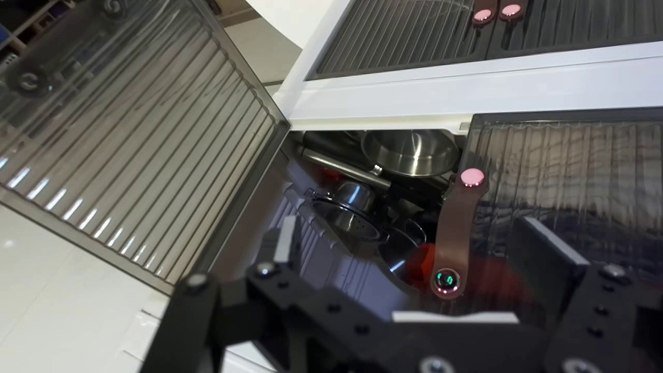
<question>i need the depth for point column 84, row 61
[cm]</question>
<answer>about 25.0 cm</answer>
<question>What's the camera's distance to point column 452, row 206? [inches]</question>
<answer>about 9.9 in</answer>
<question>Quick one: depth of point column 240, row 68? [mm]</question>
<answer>about 353 mm</answer>
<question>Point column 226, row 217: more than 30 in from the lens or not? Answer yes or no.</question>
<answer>no</answer>
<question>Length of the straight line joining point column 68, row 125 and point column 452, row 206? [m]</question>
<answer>about 0.255 m</answer>
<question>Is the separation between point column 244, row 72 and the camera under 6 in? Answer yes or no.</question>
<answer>no</answer>
